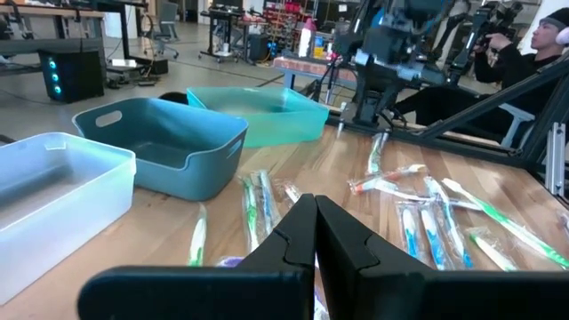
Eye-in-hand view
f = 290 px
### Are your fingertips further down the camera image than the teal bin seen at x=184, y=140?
Yes.

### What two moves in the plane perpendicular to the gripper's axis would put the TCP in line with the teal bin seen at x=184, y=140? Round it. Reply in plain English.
Shift 18 cm left and 8 cm down.

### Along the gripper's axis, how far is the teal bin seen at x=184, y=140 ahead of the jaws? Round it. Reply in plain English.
The teal bin seen at x=184, y=140: 37 cm.

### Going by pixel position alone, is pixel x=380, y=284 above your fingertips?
No.

